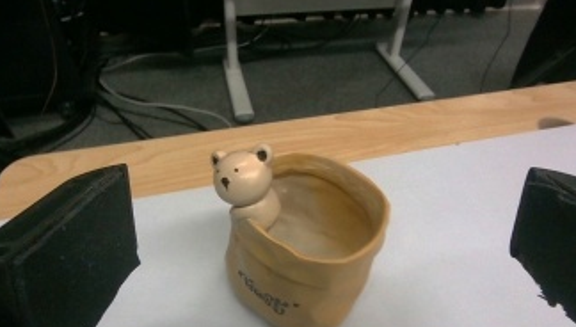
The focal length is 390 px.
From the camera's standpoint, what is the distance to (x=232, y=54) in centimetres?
159.7

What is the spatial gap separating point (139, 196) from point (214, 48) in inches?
65.06

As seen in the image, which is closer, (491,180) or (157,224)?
(157,224)

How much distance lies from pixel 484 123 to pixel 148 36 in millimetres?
1579

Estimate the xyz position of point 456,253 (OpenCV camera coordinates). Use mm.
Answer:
(116, 62, 265)

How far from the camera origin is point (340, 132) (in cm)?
39.9

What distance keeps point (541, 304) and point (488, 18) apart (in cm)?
245.9

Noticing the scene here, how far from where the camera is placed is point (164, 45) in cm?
178.0

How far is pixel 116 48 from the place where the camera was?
1816 mm

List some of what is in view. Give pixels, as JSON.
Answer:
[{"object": "bear pot", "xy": [306, 246]}]

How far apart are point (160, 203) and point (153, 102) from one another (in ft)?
4.355

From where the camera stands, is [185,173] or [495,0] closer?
[185,173]

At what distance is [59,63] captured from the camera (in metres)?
1.191

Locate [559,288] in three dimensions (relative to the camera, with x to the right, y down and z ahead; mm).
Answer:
(55, 26, 78)

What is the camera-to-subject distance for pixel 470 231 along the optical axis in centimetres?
28.0

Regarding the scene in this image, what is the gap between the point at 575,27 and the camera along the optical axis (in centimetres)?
123.8

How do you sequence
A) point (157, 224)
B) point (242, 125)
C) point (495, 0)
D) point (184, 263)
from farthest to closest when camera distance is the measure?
point (495, 0) → point (242, 125) → point (157, 224) → point (184, 263)

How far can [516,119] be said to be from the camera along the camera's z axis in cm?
42.9
